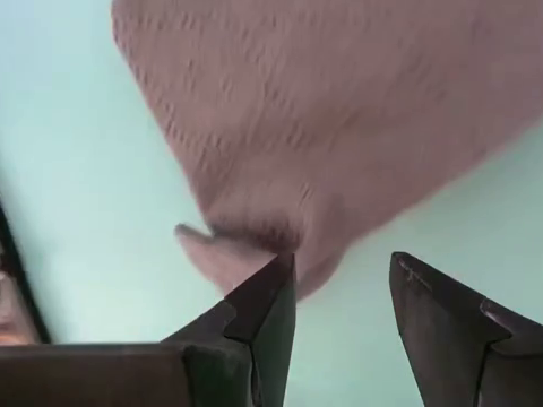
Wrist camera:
<question>How far does the TCP still need to travel forward to reach the level of the cloth near <303, 78> in centimeters?</question>
<answer>Approximately 8.3 centimetres.</answer>
<question>Give the up/down error between the gripper's forward axis and the cloth near <303, 78>, measured in the wrist camera view. I need it in centimeters.</question>
<answer>You need 5.3 centimetres up.</answer>
<question>Measure the sideways offset of the cloth near <303, 78> from the jaws. I need it in centimeters.</question>
<answer>Maybe 1.3 centimetres to the left.</answer>
